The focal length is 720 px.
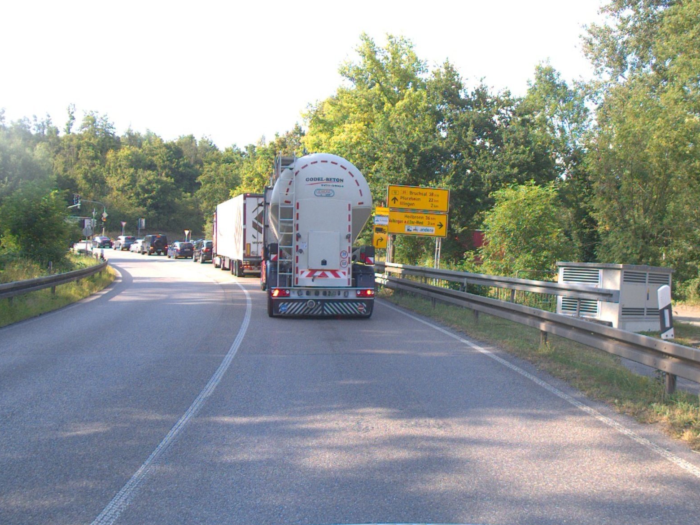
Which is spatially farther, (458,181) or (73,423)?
(458,181)

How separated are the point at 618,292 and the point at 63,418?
1456 centimetres

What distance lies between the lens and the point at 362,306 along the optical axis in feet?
55.2

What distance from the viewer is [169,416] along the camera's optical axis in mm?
6925

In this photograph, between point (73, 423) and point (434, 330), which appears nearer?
point (73, 423)

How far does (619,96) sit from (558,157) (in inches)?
342

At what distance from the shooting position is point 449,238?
126ft

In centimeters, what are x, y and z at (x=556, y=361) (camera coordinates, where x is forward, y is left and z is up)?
(1024, -294, -135)

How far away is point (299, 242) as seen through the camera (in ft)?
55.3

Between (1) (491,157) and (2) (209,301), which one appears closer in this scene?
(2) (209,301)

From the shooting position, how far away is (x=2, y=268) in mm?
27731

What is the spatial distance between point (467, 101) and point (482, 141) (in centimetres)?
323

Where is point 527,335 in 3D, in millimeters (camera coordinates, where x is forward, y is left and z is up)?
(14982, -3688, -1457)

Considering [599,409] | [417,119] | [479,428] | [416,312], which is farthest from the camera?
[417,119]

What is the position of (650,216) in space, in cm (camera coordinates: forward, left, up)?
(2281, -963, 140)

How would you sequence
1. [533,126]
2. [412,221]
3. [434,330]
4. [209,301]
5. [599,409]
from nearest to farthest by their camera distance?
1. [599,409]
2. [434,330]
3. [209,301]
4. [412,221]
5. [533,126]

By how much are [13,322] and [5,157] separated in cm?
4765

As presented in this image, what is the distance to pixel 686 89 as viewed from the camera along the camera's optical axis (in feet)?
111

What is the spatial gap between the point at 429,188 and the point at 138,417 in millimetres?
25710

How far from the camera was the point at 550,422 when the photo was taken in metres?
6.83

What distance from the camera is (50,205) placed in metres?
30.2

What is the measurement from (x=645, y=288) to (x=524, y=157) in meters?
19.0

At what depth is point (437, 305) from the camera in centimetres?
2106
